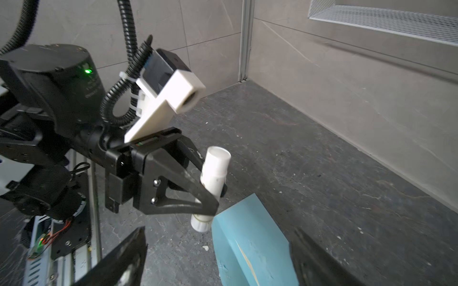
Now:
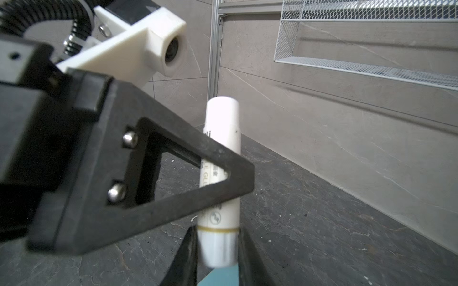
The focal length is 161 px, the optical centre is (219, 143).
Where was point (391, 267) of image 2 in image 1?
[389, 224]
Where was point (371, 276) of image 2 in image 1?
[365, 228]
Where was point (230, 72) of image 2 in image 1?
[264, 25]
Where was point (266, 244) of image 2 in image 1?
[276, 194]
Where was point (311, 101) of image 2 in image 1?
[351, 60]
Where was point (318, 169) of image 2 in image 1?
[348, 133]
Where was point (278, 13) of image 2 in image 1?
out of view
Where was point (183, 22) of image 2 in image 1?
moved
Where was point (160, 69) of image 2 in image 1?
moved
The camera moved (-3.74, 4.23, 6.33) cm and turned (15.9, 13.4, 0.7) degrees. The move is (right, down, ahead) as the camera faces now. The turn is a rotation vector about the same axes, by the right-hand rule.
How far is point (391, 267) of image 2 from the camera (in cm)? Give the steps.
Match in image 1: (389, 224)
Lens distortion: small, but non-square pixels can throw off triangulation
Estimated depth: about 30.5 cm
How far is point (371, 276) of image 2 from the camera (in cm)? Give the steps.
Match in image 1: (365, 228)
Lens distortion: small, but non-square pixels can throw off triangulation
Estimated depth: about 28.9 cm
